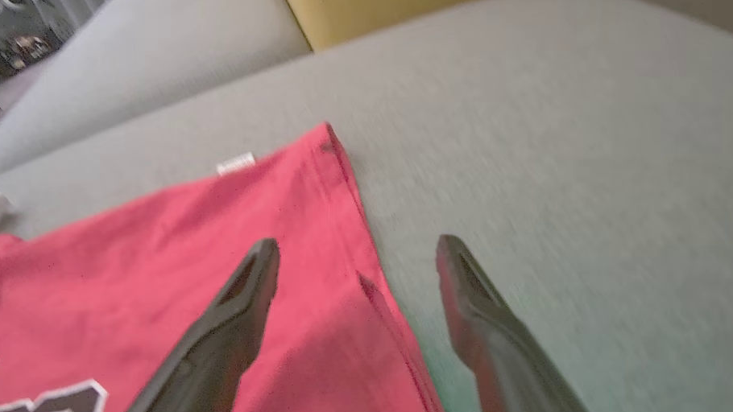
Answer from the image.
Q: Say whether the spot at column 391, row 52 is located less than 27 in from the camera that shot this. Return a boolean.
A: true
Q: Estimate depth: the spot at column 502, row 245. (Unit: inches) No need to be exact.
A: 7
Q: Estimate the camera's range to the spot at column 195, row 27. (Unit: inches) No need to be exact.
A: 26
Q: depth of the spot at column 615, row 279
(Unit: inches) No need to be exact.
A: 7
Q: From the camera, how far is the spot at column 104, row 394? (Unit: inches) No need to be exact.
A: 7
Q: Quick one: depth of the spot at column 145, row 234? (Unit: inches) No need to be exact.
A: 9
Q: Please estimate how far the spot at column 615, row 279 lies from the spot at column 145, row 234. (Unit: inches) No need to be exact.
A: 10
